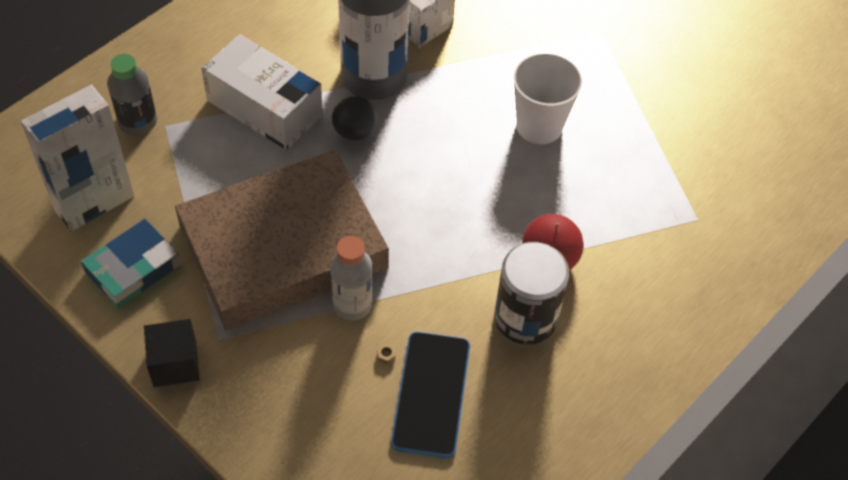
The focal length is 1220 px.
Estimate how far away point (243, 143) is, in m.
1.547
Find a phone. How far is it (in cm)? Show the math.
Location: (431, 395)
Edges: (399, 390), (462, 399)
Size in pixels = √((462 - 399)² + (399 - 390)²) = 64 px
Real size ≈ 7.1 cm
Depth = focal length × real size / size in pixels = 1220 × 7.1 / 64 = 135.3 cm
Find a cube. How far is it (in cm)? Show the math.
Location: (171, 353)
Edges: (166, 322), (175, 383)
Size in pixels = √((175 - 166)² + (383 - 322)²) = 62 px
Real size ≈ 6.9 cm
Depth = focal length × real size / size in pixels = 1220 × 6.9 / 62 = 135.8 cm
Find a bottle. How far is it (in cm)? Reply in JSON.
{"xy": [131, 96], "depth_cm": 148.7}
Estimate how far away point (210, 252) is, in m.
1.401
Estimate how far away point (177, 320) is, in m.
1.403
